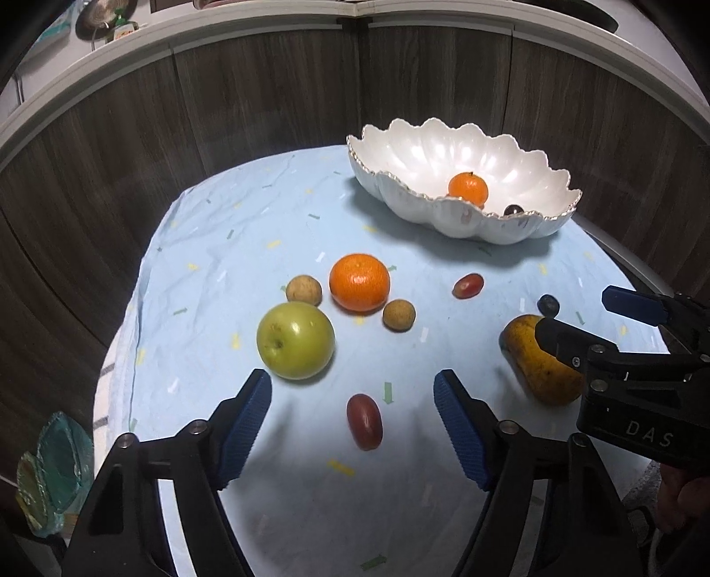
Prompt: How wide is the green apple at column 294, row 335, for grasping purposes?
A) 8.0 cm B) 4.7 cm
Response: B

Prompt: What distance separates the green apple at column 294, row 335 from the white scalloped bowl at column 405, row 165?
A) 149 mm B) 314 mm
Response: B

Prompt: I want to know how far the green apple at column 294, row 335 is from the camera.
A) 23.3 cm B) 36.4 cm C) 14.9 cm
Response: C

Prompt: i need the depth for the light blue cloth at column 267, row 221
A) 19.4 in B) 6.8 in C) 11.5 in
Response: C

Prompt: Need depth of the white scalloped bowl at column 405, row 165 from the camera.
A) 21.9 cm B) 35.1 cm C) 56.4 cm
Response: B

